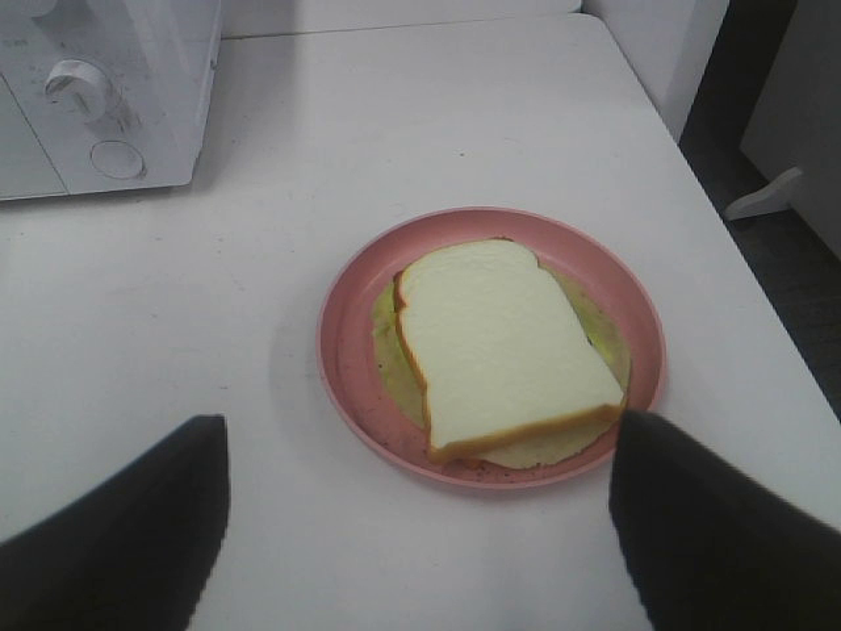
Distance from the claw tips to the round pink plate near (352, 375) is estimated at 29.1cm.
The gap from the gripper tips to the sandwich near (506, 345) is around 25.6cm.
